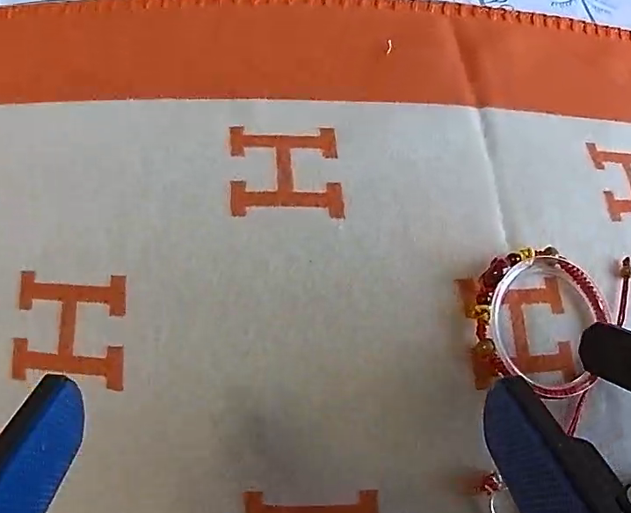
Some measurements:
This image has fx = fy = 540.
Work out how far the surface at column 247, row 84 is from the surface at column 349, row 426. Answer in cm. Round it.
15
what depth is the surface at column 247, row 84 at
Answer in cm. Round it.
24
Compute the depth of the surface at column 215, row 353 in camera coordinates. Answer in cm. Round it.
19
